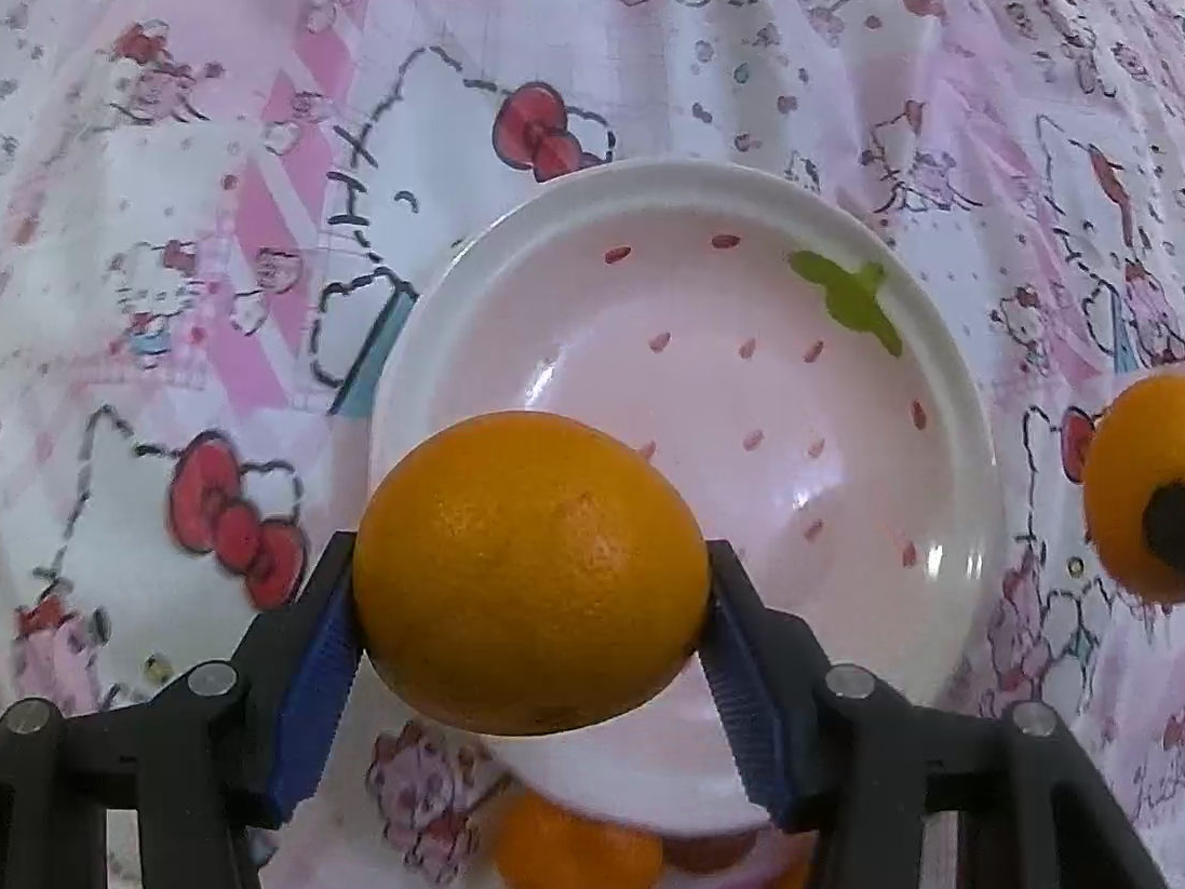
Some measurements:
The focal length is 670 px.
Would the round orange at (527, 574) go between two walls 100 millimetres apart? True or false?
true
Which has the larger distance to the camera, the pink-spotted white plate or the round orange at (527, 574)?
the pink-spotted white plate
